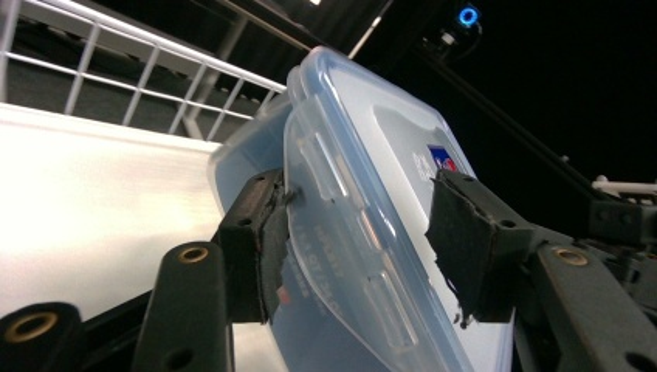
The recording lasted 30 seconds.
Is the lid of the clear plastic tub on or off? on
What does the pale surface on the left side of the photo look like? a plain, flat, whitish surface
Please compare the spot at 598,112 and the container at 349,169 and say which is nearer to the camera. I'd say the container at 349,169.
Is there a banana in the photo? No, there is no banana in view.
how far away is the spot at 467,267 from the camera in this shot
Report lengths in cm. I'd estimate 8.3cm.
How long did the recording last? 30 seconds
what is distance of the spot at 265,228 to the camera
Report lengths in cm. Its depth is about 7.8cm.
